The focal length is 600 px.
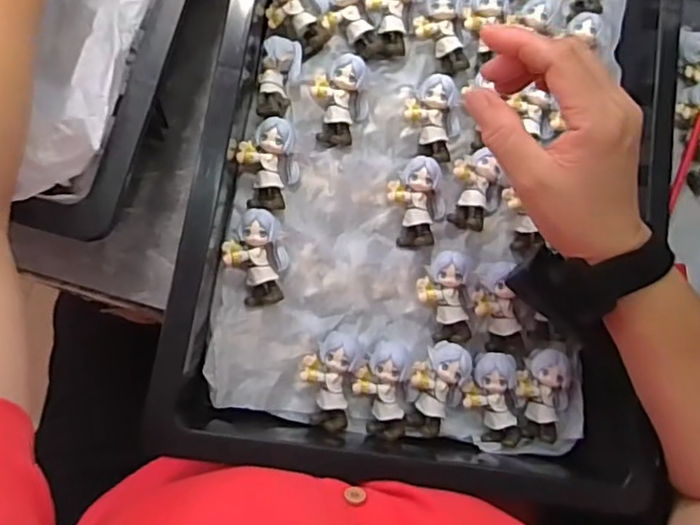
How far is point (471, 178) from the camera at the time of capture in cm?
42.8

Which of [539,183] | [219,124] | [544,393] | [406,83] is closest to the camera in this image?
[539,183]

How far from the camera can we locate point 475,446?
16.08 inches

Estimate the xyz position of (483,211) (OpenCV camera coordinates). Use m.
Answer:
(0.096, -0.037, 0.426)

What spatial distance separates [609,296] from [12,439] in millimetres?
282

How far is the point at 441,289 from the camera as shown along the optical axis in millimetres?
413

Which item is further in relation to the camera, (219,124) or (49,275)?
(49,275)

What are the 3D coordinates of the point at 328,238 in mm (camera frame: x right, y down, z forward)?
(-15, -17, 424)

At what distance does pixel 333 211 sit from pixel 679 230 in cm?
28.6

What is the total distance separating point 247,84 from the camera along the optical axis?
44.3cm

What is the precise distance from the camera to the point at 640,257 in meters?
0.32

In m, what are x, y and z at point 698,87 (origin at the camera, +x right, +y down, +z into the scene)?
(0.281, -0.141, 0.481)

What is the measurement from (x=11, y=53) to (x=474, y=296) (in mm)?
305

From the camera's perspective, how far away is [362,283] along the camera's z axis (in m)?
0.42

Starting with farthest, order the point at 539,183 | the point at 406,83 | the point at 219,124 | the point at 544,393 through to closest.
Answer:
the point at 406,83 → the point at 544,393 → the point at 219,124 → the point at 539,183

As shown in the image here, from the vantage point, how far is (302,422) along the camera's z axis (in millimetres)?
406

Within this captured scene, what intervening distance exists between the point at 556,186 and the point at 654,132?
15.4 centimetres

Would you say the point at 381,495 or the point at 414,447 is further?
the point at 414,447

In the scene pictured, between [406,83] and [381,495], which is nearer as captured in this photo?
[381,495]

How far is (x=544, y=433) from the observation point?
407mm

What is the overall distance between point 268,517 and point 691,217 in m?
0.41

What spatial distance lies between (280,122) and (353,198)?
0.07 metres

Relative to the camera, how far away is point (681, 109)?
482 mm
